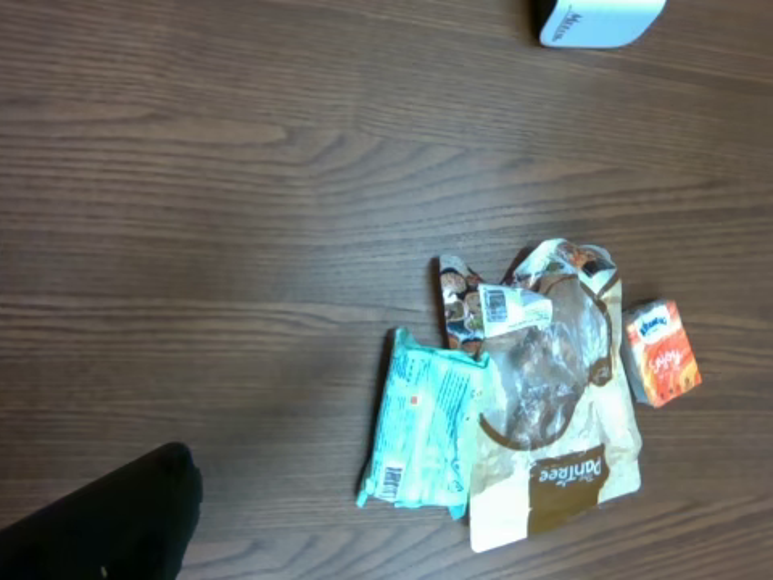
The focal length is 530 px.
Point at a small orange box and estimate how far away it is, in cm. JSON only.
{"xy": [662, 369], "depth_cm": 41.4}
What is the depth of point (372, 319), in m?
0.38
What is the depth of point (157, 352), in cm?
33.9
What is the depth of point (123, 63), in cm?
33.5
